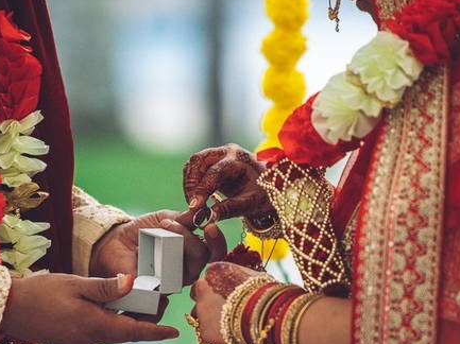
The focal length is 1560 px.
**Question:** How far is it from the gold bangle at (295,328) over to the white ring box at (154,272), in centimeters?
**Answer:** about 23.4 centimeters

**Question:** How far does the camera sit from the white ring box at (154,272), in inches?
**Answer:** about 71.3 inches

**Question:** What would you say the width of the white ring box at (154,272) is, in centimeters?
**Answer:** about 5.6 centimeters

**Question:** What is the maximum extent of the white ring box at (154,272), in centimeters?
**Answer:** about 10.2 centimeters

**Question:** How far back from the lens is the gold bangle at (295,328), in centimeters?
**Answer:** about 164.2 centimeters

